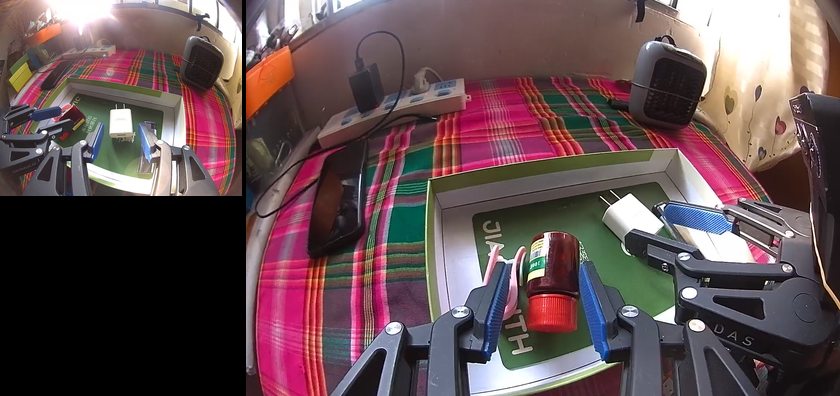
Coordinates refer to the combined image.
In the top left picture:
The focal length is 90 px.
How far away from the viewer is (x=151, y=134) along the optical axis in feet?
0.296

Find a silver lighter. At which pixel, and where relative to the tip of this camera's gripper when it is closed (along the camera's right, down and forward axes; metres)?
[144,166], offset (0.031, 0.048, -0.032)

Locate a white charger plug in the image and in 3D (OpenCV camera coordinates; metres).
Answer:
(120, 123), at (0.001, 0.031, 0.128)

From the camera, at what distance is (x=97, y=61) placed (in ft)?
0.954

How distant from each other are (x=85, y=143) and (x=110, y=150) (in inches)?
2.36

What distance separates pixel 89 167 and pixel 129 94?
13.9 centimetres

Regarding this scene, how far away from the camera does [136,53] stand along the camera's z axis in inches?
12.77

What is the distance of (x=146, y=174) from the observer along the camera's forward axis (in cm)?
9.6

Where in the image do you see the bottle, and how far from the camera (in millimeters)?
[72,116], 134 millimeters

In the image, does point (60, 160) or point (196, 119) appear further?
point (196, 119)

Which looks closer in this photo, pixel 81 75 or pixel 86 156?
pixel 86 156

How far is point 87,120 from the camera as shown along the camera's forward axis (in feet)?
0.507

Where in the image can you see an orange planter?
[44, 34]

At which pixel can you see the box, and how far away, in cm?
[115,85], 16.3 cm

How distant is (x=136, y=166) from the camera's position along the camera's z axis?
0.105 m

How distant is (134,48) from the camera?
0.351m

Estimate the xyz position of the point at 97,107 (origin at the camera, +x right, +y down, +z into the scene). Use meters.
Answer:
(-0.043, 0.012, 0.171)

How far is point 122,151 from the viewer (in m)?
0.121

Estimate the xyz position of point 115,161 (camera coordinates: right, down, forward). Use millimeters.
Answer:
(-8, 85, 112)

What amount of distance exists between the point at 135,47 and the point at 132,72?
0.666ft

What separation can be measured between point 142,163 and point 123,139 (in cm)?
4.7

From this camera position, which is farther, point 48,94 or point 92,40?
point 92,40
